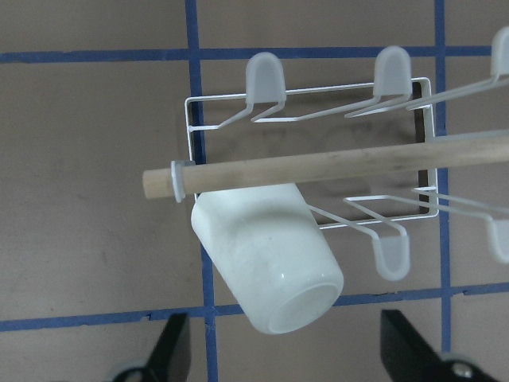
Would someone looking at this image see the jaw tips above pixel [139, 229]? no
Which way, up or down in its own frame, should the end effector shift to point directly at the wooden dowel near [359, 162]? up
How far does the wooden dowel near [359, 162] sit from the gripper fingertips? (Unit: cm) 8.3
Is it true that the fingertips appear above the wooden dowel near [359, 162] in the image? no
